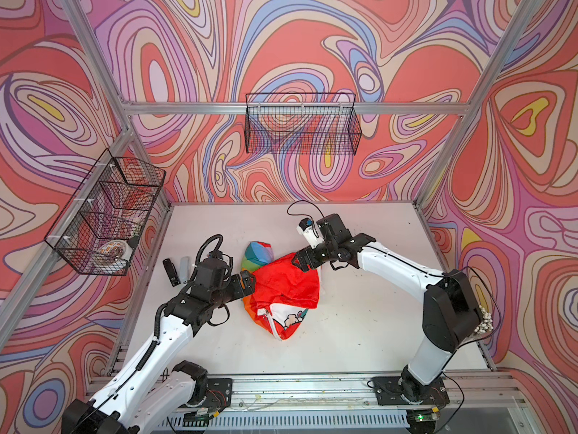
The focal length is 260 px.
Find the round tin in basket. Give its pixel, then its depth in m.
(115, 253), 0.717 m
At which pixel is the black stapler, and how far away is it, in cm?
(171, 270), 96.6 cm
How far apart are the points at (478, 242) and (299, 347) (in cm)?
69.0
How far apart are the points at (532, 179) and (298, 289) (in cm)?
70.8
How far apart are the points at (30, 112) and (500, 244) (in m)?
1.276
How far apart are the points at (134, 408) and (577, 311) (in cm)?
92.4
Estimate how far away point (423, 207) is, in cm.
125.1
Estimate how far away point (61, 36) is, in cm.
69.4
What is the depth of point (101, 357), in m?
0.816
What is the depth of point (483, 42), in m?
0.783
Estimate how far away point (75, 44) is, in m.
0.732
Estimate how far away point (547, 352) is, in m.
0.666
